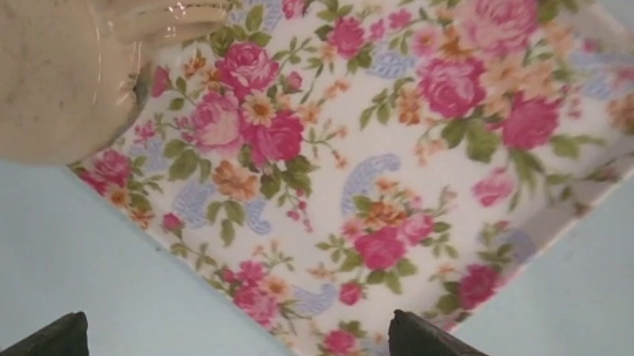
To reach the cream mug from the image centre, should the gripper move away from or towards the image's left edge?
towards

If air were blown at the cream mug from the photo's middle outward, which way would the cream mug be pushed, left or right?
left

